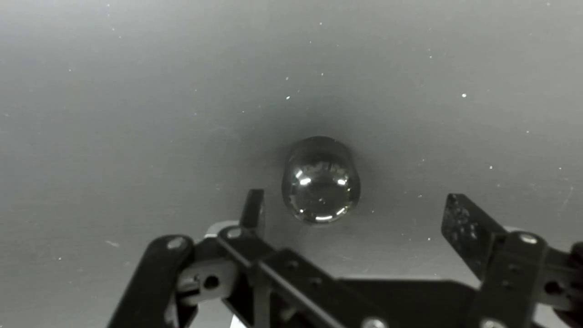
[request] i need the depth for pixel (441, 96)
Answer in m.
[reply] 0.231m
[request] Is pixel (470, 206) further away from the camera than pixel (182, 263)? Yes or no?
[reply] Yes
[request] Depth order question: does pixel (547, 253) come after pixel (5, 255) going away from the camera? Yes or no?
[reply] No
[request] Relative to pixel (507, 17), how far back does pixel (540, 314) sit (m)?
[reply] 0.079m
